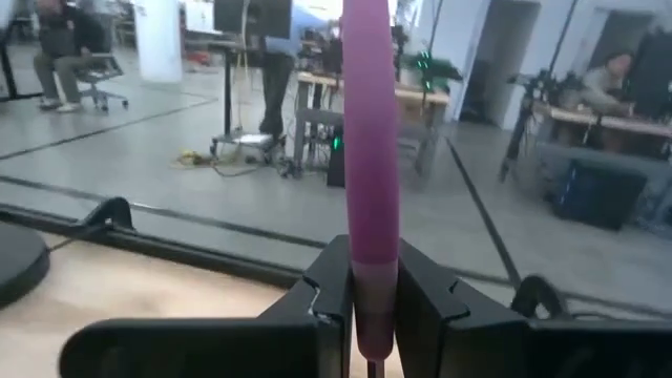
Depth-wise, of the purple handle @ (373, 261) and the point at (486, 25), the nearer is the purple handle @ (373, 261).
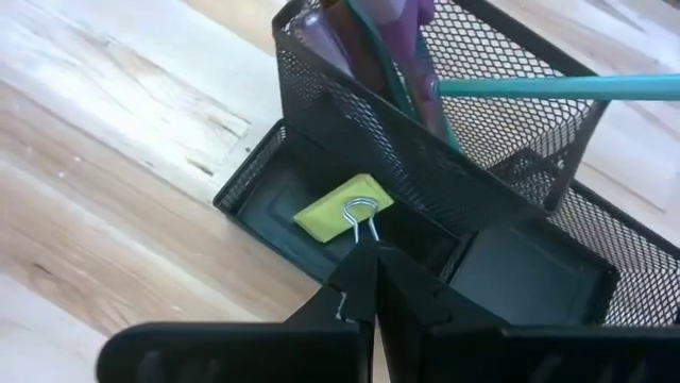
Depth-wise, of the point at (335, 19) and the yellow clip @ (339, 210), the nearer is the point at (335, 19).
